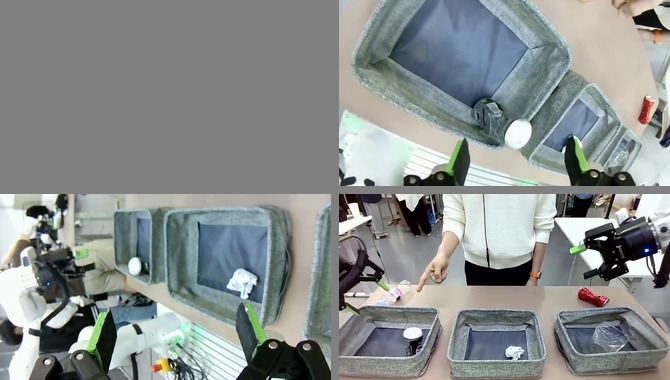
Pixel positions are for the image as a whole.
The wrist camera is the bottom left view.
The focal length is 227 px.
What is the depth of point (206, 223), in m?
0.54
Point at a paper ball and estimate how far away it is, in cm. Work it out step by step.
Position in the image: (242, 281)
Edge pixels: (231, 276), (252, 289)
Apparent size = sqrt((252 - 231)^2 + (289 - 276)^2) = 25 px
Real size: about 4.8 cm
Distance = focal length * real size / apparent size = 227 * 4.8 / 25 = 43.6 cm
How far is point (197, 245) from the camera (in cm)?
57.1
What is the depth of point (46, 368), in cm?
8.6
